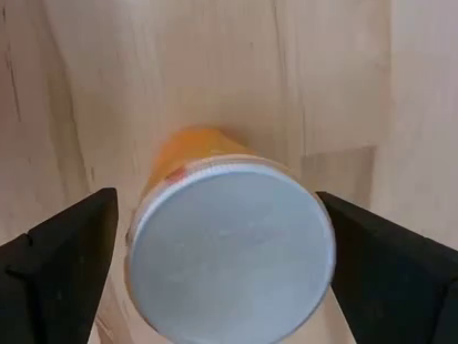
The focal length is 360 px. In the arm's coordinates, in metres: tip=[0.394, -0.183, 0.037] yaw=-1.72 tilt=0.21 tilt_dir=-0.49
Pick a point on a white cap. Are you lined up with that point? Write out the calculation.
White cap: at (229, 250)
Spot straight below the gripper: (219, 210)
Error right in the image ~ -0.003 m
Error up in the image ~ 0.003 m
Image right, in the arm's axes = (cos(yaw), sin(yaw)) = (cos(-1.72), sin(-1.72)) = (-0.149, -0.989)
Image up, in the arm's axes = (-sin(yaw), cos(yaw)) = (0.989, -0.149)
Move = error right * image right + error up * image up = -0.003 * (-0.149, -0.989) + 0.003 * (0.989, -0.149) = (0.003, 0.003) m
New position = tip + move = (0.394, -0.183) + (0.003, 0.003) = (0.397, -0.180) m
Length of the move = sqrt(0.003**2 + 0.003**2) = 0.004 m
Lined up (within 0.02 m)? 0.004 < 0.02, so yes
